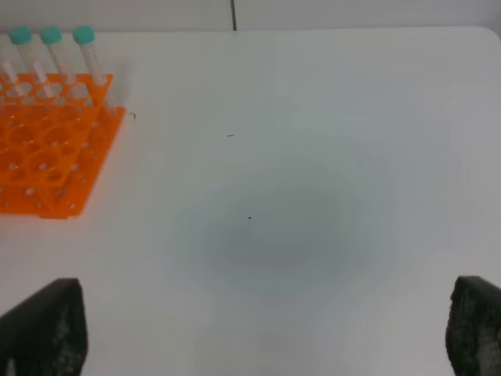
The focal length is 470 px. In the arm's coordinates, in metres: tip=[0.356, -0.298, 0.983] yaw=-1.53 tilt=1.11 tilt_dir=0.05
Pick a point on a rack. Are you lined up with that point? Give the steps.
Rack: at (48, 149)
Spot straight below the gripper: below the image
Offset right in the image ~ -0.209 m
Offset up in the image ~ 0.293 m
Image right, in the arm's axes = (cos(yaw), sin(yaw)) = (cos(-1.53), sin(-1.53)) = (0.041, -0.999)
Image up, in the arm's axes = (-sin(yaw), cos(yaw)) = (0.999, 0.041)
Move = offset right * image right + offset up * image up = -0.209 * (0.041, -0.999) + 0.293 * (0.999, 0.041) = (0.284, 0.221) m
Target = tip + move = (0.356, -0.298) + (0.284, 0.221) = (0.640, -0.077) m
Distance to move = sqrt(0.284**2 + 0.221**2) = 0.360 m
Lined up (within 0.02 m)? 0.360 >= 0.02, so no
